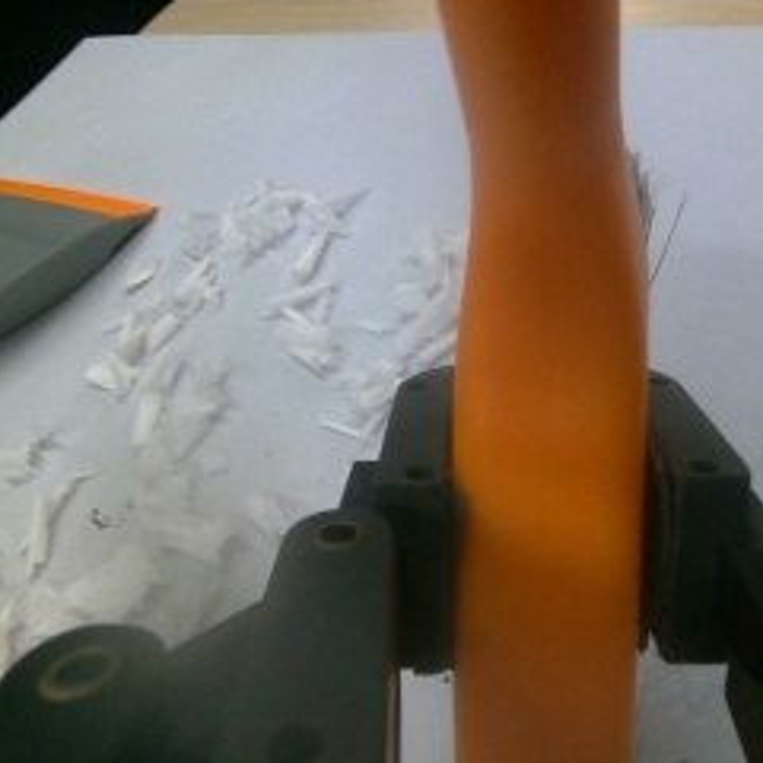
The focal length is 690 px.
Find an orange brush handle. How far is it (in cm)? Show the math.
Position in the image: (551, 364)
Opposite edges: (455, 382), (642, 378)
Size in the image = sqrt((642 - 455)^2 + (382 - 378)^2) = 187 px
Physical size ≈ 2.3 cm
Distance from the camera = focal length * physical size / size in the image = 690 * 2.3 / 187 = 8.5 cm
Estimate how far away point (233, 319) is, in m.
0.300
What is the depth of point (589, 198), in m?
0.080
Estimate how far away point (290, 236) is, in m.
0.321
